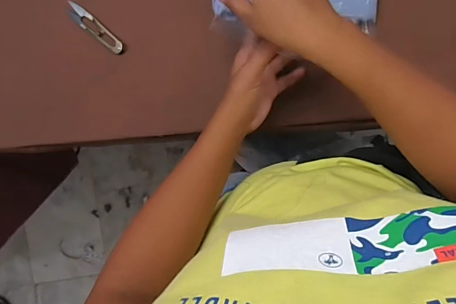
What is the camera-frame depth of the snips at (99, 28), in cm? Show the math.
Edge pixels: (68, 3), (125, 49)
Real size across the line of sight ≈ 10.1 cm
Size in the image = √((125 − 68)² + (49 − 3)²) = 73 px
Focal length ≈ 360 px
Distance = focal length × real size / size in the image = 360 × 10.1 / 73 = 49.8 cm
